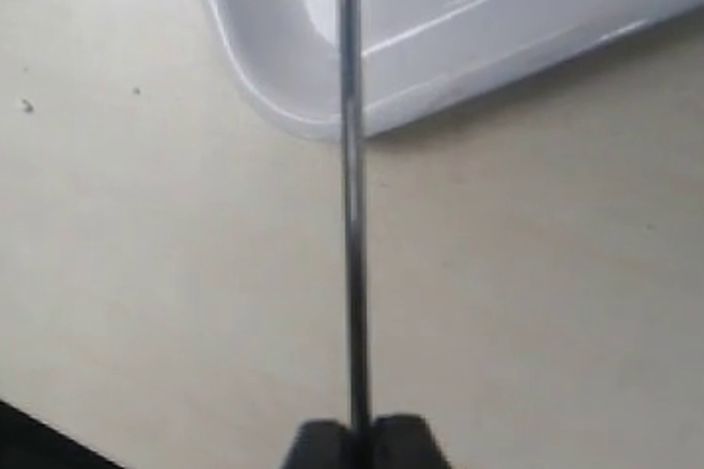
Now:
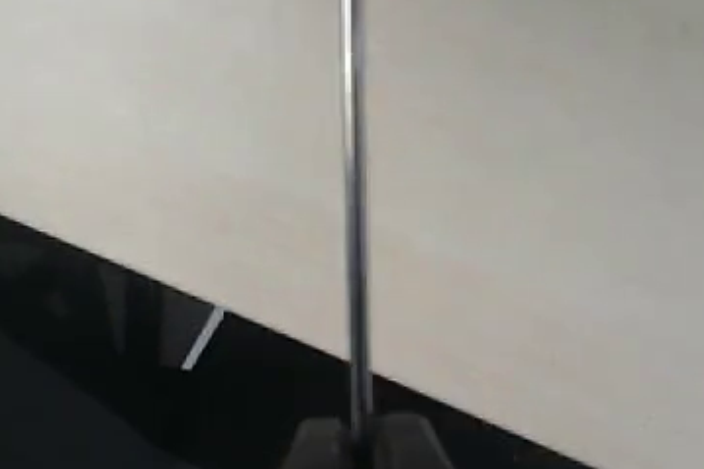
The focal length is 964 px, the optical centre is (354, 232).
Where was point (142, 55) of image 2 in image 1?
[199, 239]
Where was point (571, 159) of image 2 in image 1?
[675, 373]
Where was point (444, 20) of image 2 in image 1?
[530, 208]
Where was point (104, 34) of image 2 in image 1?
[163, 216]
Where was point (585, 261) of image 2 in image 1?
out of view
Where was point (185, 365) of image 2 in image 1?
out of view
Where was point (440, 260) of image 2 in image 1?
out of view
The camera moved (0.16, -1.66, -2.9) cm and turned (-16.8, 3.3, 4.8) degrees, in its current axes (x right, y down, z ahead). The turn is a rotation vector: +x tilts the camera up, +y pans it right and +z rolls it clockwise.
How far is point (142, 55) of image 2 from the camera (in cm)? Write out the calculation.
Match in image 1: (199, 239)
Lens distortion: small
Without the rotation = (199, 239) rotated by (16.8, -3.3, -4.8) degrees = (123, -36)
Parallax in y = -36 - 55 = -91 px
Pixels from centre = -36 - 232 = -268 px
Depth = (focal length * move down - pixels from centre * move ahead) / parallax = (964 * (-1.66) - (-268) * (-2.9)) / (-91) = (-1600.24 - 777.2) / (-91) = -2377.44 / (-91) = 26.1 cm
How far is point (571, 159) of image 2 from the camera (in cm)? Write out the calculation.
Match in image 1: (675, 373)
Lens distortion: small
Without the rotation = (675, 373) rotated by (16.8, -3.3, -4.8) degrees = (614, 64)
Parallax in y = 64 - 159 = -95 px
Pixels from centre = 64 - 232 = -168 px
Depth = (focal length * move down - pixels from centre * move ahead) / parallax = (964 * (-1.66) - (-168) * (-2.9)) / (-95) = (-1600.24 - 487.2) / (-95) = -2087.44 / (-95) = 22.0 cm
